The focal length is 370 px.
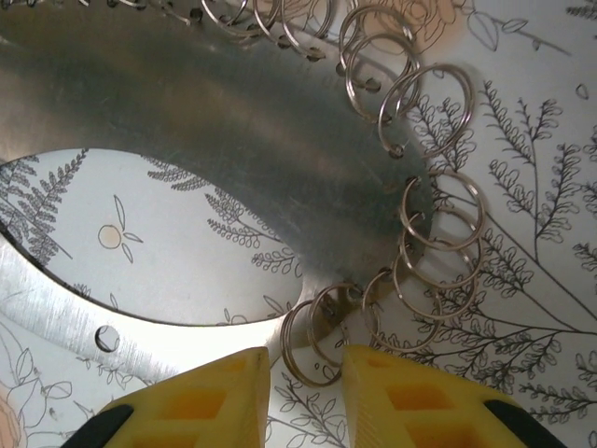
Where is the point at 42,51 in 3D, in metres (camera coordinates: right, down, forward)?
(-0.087, -0.058, 0.121)

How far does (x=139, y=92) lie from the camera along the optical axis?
11.6 cm

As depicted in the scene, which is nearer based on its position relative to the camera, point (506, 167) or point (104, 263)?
point (506, 167)

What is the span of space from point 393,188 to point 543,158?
4.1cm

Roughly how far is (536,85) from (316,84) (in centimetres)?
6.0

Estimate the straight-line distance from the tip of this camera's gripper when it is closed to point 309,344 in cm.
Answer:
1.6

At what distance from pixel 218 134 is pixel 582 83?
10.2 centimetres

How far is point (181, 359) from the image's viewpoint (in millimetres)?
116

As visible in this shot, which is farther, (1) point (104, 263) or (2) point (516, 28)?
(1) point (104, 263)

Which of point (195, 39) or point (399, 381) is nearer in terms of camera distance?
point (399, 381)

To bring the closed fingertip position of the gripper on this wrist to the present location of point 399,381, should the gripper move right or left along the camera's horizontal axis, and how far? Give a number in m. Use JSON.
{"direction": "right", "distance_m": 0.018}

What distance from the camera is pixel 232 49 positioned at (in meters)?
0.110

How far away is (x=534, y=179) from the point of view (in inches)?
3.88

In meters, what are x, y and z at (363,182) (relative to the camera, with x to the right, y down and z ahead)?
(0.018, -0.012, 0.106)

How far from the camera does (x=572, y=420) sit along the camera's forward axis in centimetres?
9.8

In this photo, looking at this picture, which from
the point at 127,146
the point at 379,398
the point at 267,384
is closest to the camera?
the point at 379,398

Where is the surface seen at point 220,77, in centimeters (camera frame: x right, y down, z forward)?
(-2.5, -4.5, 11.1)

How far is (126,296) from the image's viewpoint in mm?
119

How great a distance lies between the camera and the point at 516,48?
99mm

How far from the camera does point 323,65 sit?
0.350 ft

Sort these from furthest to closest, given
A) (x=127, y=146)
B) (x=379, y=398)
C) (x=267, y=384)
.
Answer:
(x=127, y=146) → (x=267, y=384) → (x=379, y=398)

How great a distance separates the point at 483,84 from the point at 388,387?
0.084 m

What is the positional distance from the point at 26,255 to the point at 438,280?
136mm

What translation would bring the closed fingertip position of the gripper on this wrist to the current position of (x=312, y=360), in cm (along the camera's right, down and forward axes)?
(0.2, 0.6, 1.6)

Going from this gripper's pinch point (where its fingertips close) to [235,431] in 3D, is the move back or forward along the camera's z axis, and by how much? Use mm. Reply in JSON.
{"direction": "back", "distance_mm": 37}

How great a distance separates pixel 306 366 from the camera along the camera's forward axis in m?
0.109

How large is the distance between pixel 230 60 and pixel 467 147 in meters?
0.074
